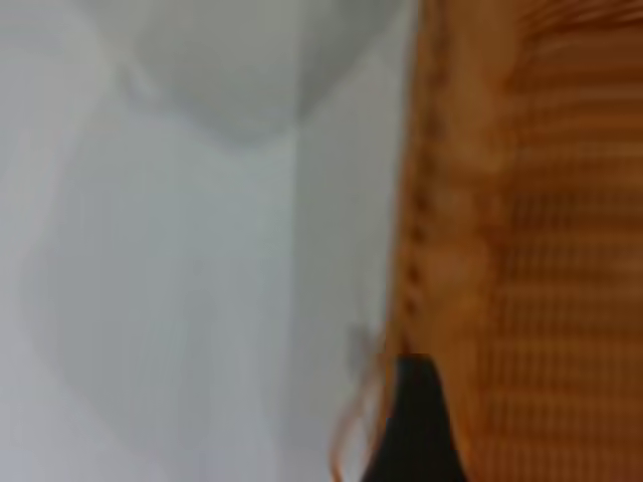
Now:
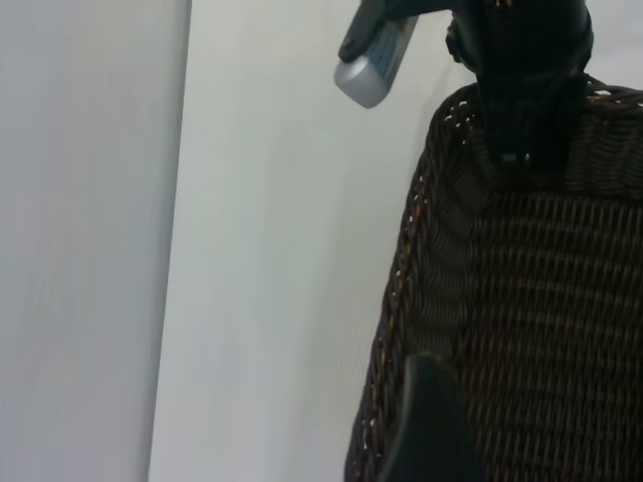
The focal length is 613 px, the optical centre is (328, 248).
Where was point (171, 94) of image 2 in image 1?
out of view
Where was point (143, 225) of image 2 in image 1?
out of view
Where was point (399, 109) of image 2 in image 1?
out of view
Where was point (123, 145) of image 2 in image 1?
out of view
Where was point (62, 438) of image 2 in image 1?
out of view
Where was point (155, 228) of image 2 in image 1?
out of view
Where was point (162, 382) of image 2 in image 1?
out of view
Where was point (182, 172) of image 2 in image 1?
out of view
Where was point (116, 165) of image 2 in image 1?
out of view
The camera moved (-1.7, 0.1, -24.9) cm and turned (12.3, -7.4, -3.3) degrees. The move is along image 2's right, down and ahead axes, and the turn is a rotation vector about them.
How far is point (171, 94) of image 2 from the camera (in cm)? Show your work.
Same point in image 1: out of view, so can't triangulate
Estimated depth ≈ 65.1 cm
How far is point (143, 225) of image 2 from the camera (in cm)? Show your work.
Same point in image 1: out of view, so can't triangulate
Estimated depth ≈ 62.3 cm
